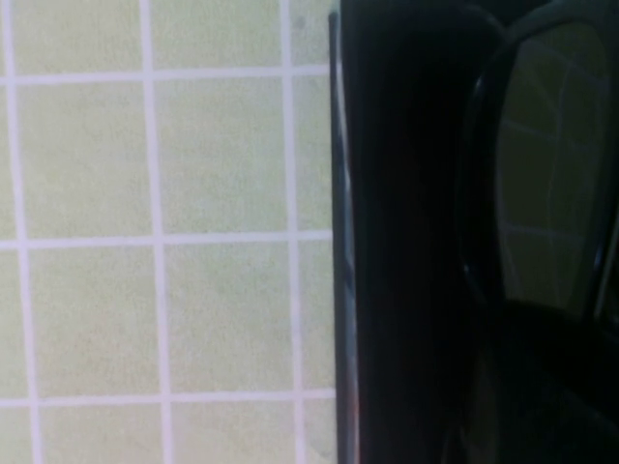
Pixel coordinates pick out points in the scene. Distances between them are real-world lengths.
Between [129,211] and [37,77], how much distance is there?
0.043m

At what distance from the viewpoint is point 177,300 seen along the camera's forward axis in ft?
0.547

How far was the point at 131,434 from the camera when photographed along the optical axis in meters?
0.171

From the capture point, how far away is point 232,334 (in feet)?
0.550

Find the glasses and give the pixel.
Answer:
(545,174)

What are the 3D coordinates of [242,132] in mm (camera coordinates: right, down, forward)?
(-18, -31, 162)

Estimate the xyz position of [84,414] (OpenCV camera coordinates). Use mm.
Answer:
(-64, 49, 170)

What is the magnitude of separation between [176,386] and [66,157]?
7.1cm

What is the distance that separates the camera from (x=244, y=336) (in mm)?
168

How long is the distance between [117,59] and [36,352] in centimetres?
8.5

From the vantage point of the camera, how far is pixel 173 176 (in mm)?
163

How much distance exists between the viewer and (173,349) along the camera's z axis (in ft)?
0.552

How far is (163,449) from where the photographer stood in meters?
0.171

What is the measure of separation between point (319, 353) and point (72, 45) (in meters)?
0.109

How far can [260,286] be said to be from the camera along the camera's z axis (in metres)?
0.166
